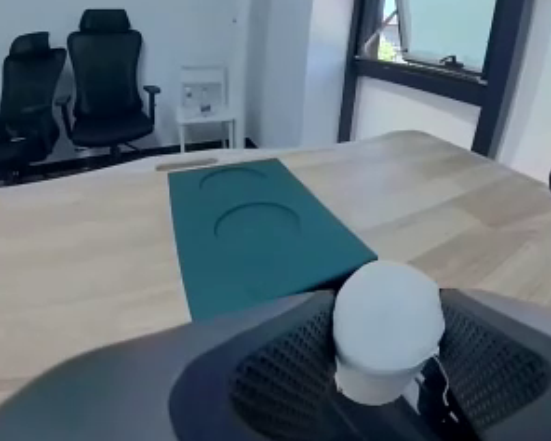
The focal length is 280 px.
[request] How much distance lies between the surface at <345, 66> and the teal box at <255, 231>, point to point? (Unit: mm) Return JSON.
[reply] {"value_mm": 1504}
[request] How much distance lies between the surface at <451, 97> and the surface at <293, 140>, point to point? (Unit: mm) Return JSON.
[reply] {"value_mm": 1014}
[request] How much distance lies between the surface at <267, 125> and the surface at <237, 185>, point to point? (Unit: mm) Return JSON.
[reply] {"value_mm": 1913}
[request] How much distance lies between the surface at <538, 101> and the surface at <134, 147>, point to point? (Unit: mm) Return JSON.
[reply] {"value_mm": 2593}
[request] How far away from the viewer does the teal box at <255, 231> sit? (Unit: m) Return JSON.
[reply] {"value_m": 0.278}
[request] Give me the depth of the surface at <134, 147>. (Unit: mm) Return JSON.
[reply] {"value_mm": 2254}
